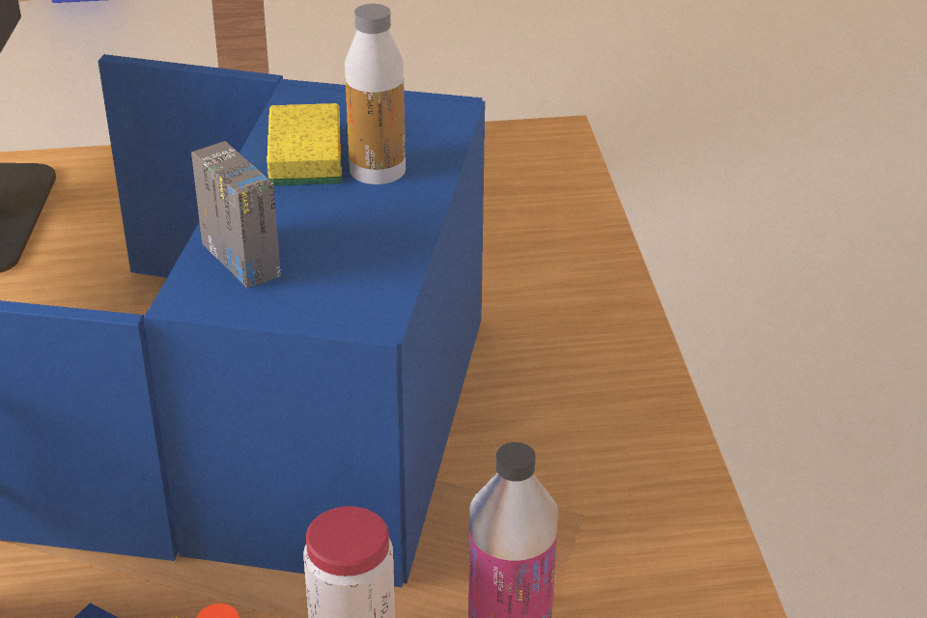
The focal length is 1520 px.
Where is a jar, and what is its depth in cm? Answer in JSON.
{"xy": [349, 565], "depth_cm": 113.3}
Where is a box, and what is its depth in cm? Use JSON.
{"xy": [237, 213], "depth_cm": 116.9}
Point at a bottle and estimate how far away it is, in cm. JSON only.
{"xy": [512, 541], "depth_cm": 116.4}
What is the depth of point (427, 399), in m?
1.31
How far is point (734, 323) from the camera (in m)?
2.92
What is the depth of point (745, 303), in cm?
297.7
